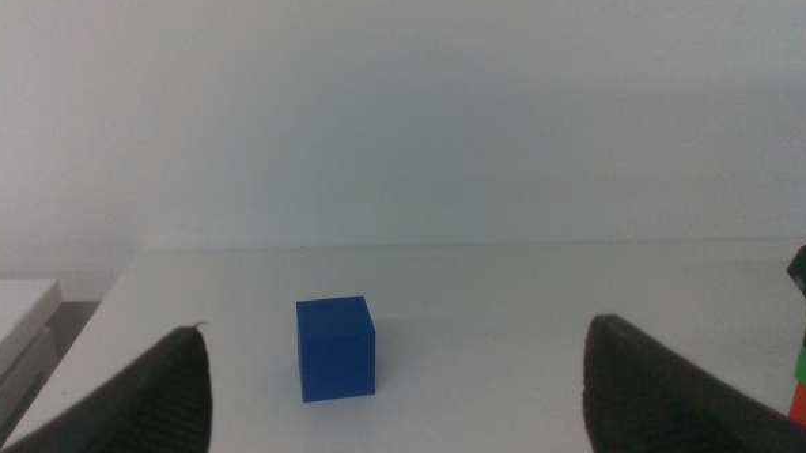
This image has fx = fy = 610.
- How far are you from the blue cube seen at x=337, y=348? Measure from the fingertips.
- Roughly 29.8 centimeters.
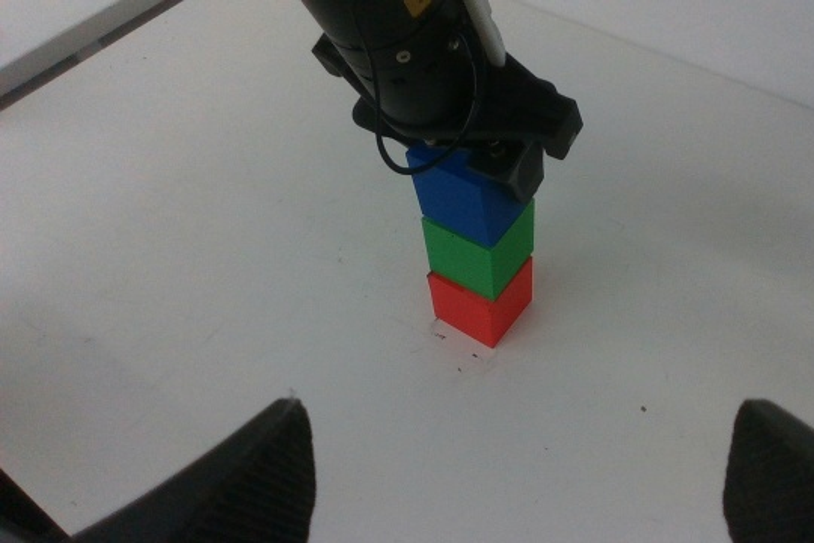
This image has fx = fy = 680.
- How far are you from the red cube seen at x=481, y=306? Measure from the fingertips.
- Roughly 32.0 centimeters.
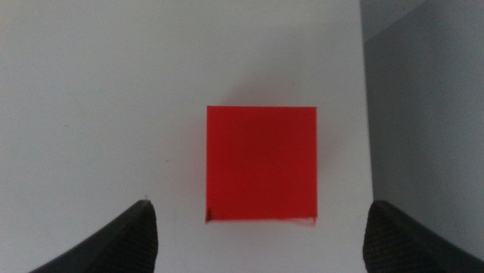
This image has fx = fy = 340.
- How far are you from the red cube seen at x=262, y=162? Measure from the fingertips.
- Roughly 4.1 centimeters.
